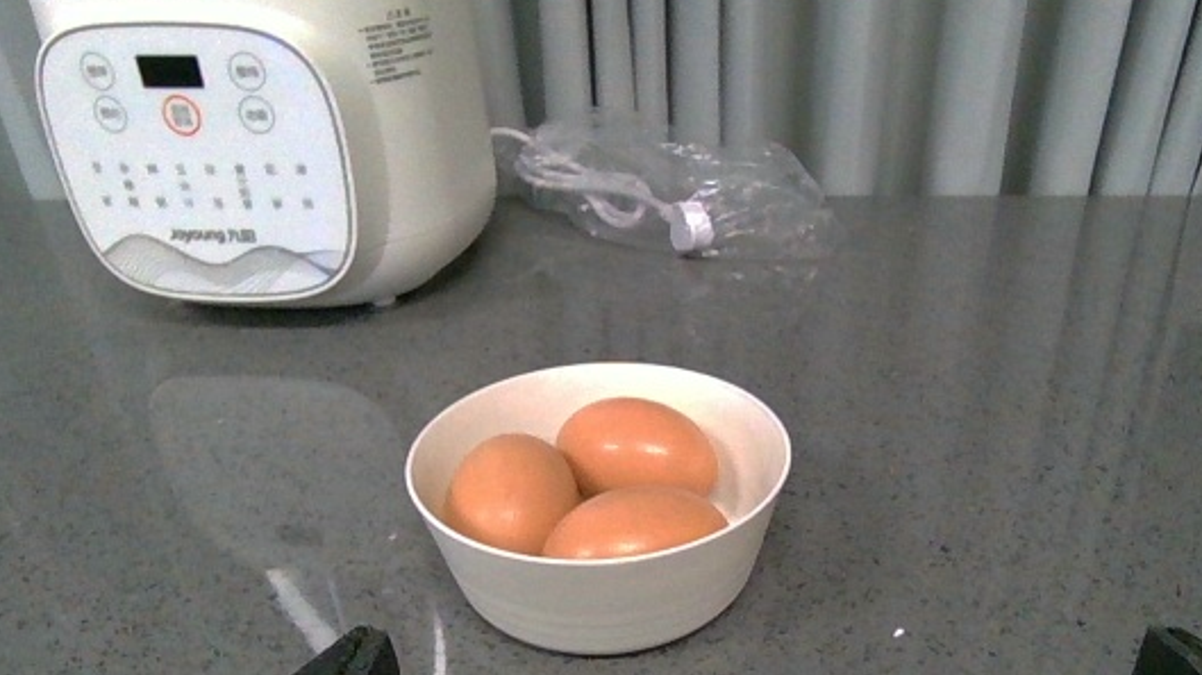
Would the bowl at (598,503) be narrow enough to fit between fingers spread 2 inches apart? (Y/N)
N

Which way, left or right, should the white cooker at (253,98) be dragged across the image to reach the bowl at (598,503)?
right

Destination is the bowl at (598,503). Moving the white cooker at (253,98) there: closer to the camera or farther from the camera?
closer

